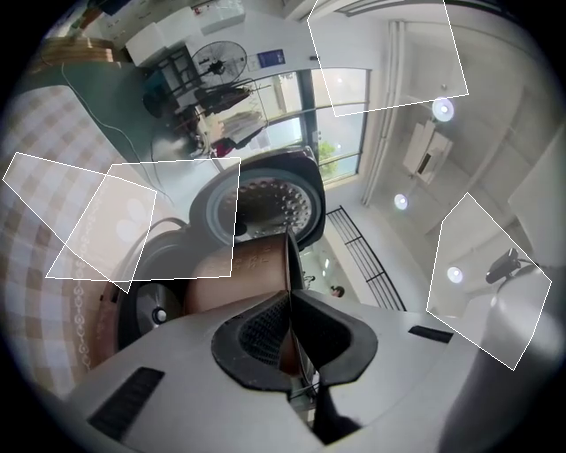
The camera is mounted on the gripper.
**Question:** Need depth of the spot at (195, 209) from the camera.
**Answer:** 20 cm

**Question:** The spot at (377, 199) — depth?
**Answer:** 527 cm

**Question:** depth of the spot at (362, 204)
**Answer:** 537 cm

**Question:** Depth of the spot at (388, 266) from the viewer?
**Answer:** 392 cm

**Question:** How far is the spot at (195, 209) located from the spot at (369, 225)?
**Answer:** 575 cm

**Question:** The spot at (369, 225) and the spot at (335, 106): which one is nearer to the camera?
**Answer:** the spot at (335, 106)

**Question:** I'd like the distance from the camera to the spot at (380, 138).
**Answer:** 307 cm

